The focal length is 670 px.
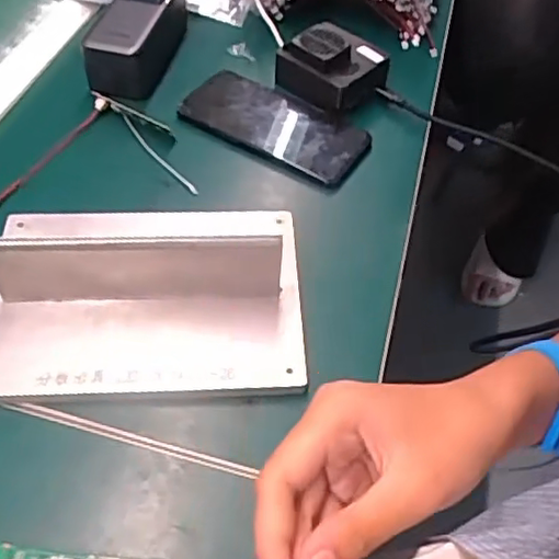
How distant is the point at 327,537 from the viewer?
25.6 cm

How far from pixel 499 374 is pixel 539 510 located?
0.805 ft

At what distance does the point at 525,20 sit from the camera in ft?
2.411

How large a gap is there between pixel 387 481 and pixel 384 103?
15.06 inches

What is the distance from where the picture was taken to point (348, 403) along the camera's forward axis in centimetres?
27.7

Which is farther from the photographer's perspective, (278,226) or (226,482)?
(278,226)

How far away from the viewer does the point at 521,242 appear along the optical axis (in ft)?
3.791

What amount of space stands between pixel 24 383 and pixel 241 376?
0.125 metres

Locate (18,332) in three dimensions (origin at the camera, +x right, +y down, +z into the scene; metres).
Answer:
(-0.160, 0.032, 0.417)

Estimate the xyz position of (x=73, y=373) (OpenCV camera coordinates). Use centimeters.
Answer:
(-12.0, 5.4, 40.1)

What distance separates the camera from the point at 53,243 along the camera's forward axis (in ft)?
1.283

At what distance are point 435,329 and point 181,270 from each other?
41.67 inches

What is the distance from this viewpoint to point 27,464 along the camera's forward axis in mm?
383

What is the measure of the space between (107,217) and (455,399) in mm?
287

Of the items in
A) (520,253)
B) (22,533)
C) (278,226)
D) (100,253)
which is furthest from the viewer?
(520,253)

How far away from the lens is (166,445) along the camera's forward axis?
38.9 centimetres

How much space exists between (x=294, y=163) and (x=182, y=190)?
88mm

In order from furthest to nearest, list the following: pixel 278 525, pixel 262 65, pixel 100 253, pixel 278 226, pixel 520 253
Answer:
1. pixel 520 253
2. pixel 262 65
3. pixel 278 226
4. pixel 100 253
5. pixel 278 525

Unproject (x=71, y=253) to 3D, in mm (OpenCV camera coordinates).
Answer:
(-122, -16, 394)

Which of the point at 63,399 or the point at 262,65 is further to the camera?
the point at 262,65

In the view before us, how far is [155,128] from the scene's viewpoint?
0.532m

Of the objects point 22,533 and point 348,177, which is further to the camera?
point 348,177

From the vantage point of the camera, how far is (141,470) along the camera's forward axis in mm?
380
